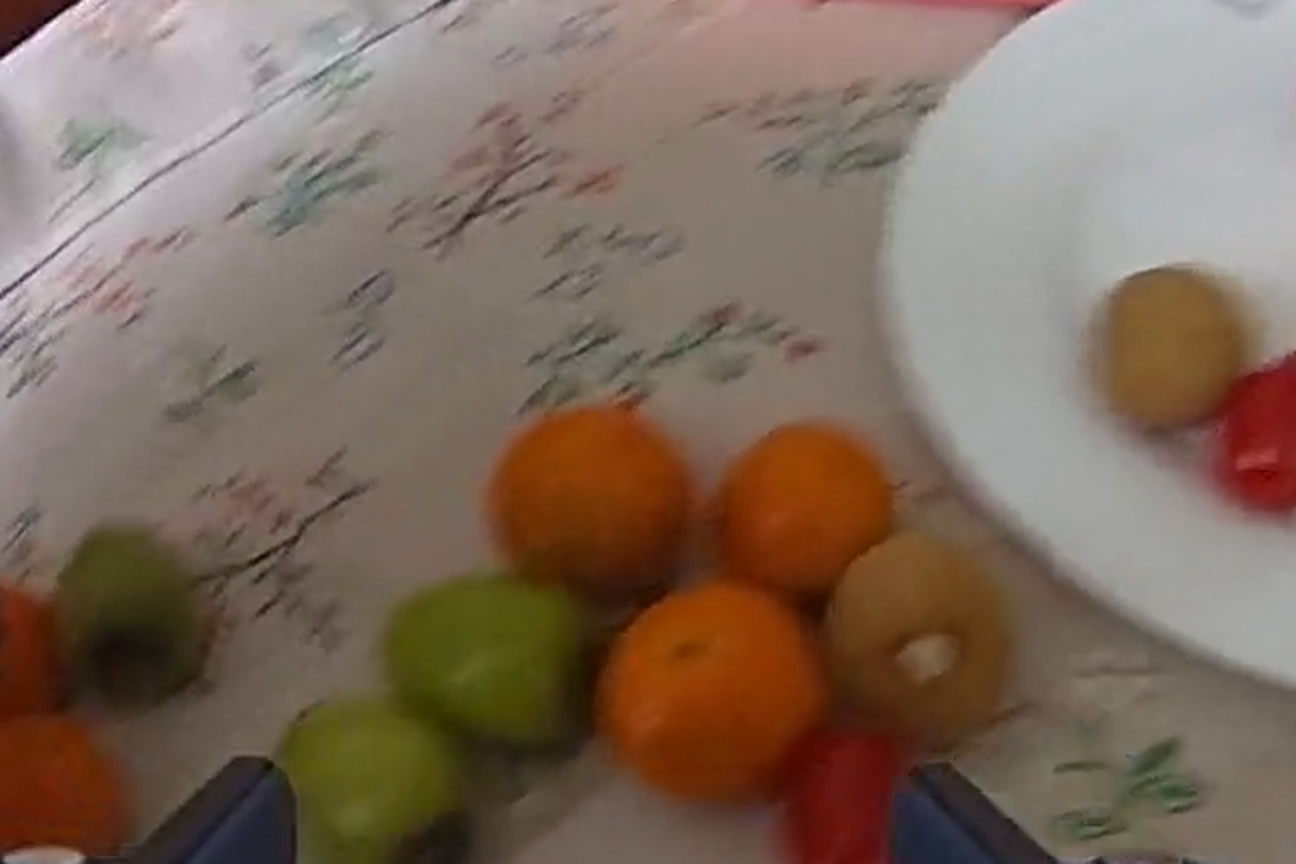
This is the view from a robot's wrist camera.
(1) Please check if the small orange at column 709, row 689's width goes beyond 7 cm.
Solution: No
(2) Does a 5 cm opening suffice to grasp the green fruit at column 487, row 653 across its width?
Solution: Yes
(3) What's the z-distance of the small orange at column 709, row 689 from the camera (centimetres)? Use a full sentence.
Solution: The small orange at column 709, row 689 lies at roughly 20.5 cm from the camera.
